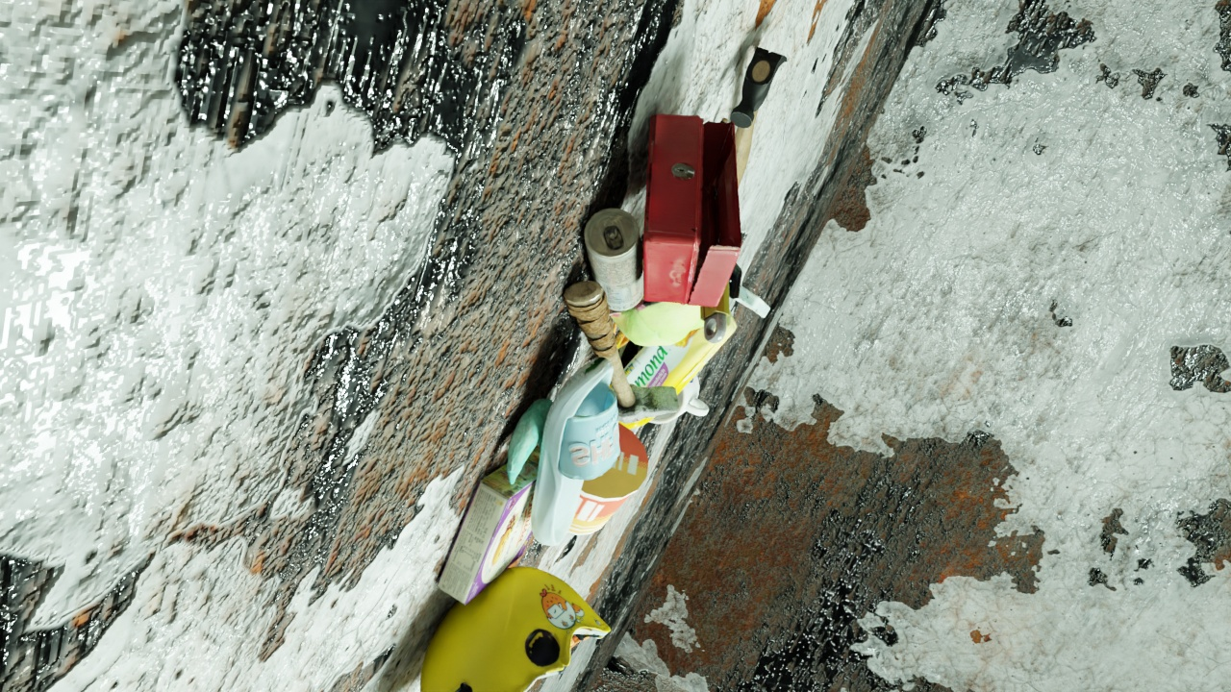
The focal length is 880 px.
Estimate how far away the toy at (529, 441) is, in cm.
96.0
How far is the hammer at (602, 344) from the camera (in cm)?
101.0
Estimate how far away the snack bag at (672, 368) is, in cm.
124.4
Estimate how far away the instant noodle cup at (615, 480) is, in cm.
115.9
